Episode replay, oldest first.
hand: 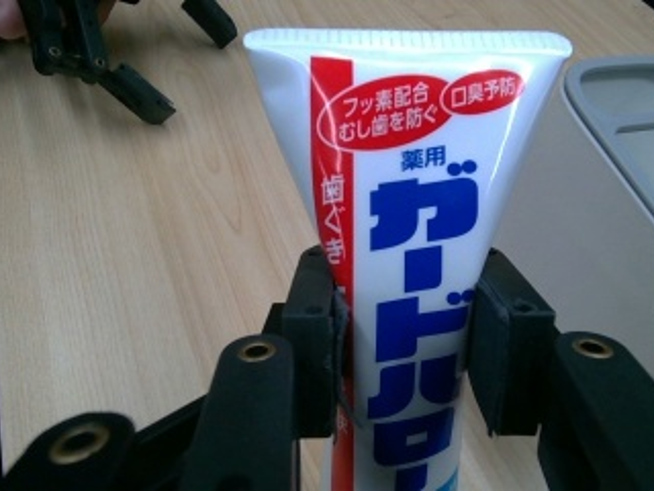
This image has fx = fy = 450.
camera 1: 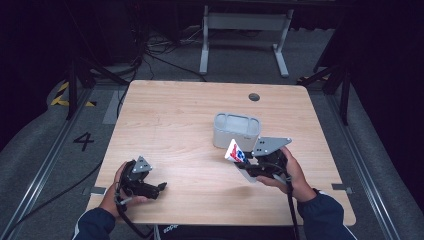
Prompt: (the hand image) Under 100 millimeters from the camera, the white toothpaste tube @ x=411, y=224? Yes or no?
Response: Yes.

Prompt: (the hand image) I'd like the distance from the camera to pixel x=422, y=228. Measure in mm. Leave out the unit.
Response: 77

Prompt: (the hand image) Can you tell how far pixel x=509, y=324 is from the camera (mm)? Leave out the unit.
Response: 70

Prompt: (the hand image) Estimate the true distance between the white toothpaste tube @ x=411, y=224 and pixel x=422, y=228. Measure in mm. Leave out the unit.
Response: 2

